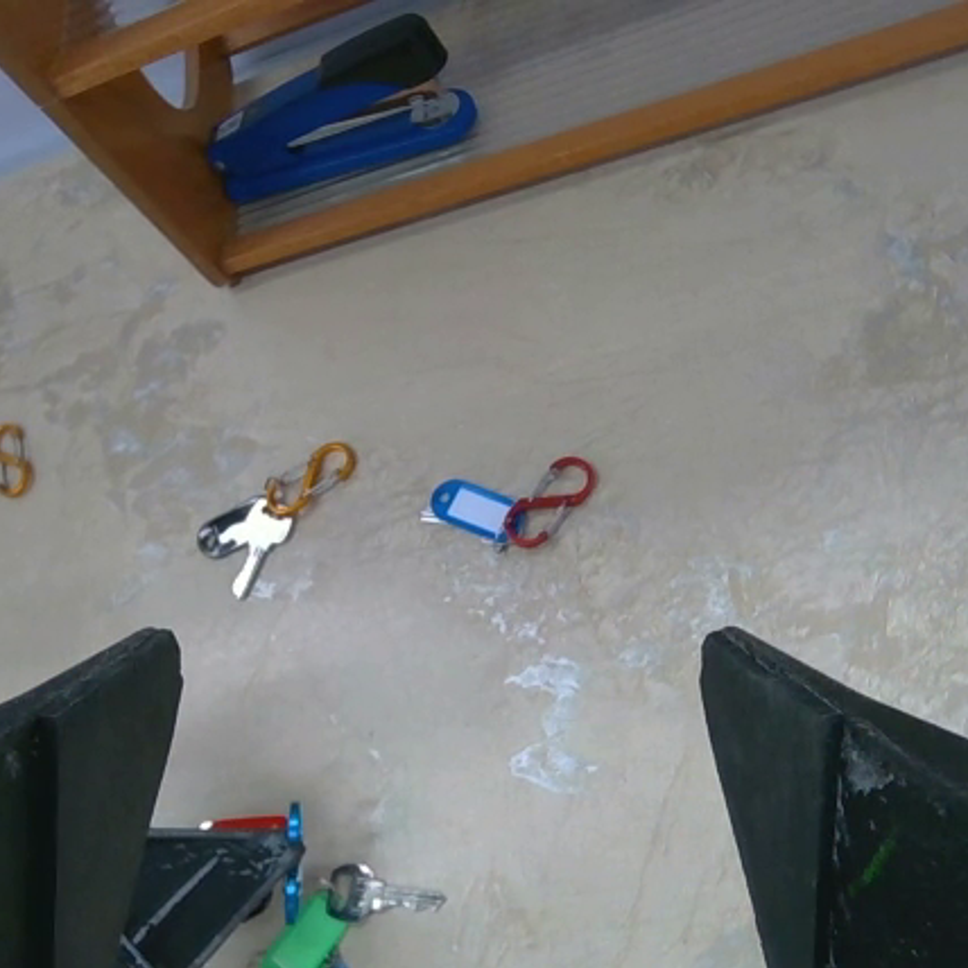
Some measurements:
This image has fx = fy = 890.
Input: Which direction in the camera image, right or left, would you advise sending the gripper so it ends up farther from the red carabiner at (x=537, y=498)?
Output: Left.
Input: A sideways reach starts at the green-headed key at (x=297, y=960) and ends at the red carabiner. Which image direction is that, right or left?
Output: Right.
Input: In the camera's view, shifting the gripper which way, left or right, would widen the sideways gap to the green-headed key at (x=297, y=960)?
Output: Right.
